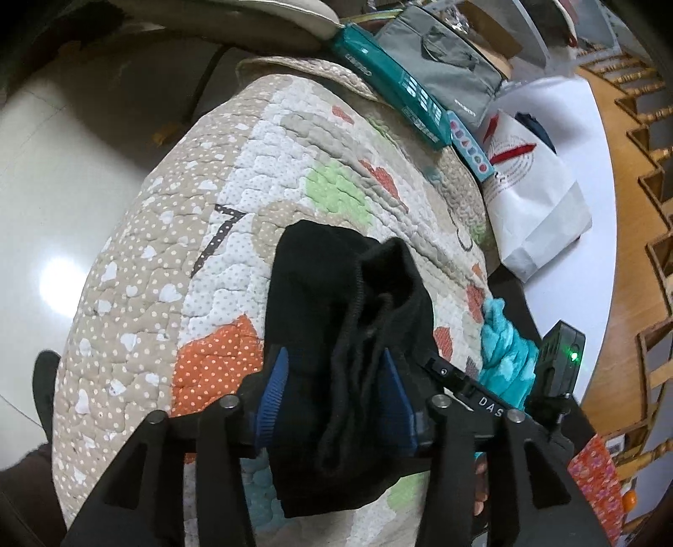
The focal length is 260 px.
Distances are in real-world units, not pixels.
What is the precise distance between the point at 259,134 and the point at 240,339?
196 mm

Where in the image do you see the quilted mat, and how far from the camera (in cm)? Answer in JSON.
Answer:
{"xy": [236, 202], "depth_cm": 18.1}

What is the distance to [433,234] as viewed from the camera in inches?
14.54

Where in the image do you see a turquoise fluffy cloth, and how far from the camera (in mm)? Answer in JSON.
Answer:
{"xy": [504, 344], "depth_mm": 409}

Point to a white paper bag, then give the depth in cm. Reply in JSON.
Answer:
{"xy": [534, 197], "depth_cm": 49.7}

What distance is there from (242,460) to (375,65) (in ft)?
1.833

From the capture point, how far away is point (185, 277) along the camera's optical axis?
0.473 feet

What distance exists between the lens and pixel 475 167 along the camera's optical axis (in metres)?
0.572

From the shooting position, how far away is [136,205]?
0.159 metres

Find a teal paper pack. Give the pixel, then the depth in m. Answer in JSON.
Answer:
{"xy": [391, 84], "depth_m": 0.365}

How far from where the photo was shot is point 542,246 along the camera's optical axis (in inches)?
20.70

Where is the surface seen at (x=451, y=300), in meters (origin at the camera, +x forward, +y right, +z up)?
(0.408, 0.198, -0.029)

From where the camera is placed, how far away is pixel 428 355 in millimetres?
211

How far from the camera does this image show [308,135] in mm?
259

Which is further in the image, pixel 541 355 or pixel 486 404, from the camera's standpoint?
pixel 541 355

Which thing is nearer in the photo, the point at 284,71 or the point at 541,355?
the point at 541,355

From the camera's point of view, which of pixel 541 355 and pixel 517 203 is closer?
pixel 541 355

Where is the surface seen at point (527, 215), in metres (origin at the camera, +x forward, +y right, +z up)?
(0.520, 0.500, 0.178)

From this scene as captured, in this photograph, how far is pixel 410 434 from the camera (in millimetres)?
66

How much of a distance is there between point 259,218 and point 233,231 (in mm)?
25

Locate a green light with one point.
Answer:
(574, 356)

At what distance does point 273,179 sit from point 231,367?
0.514 ft

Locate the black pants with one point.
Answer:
[349,302]
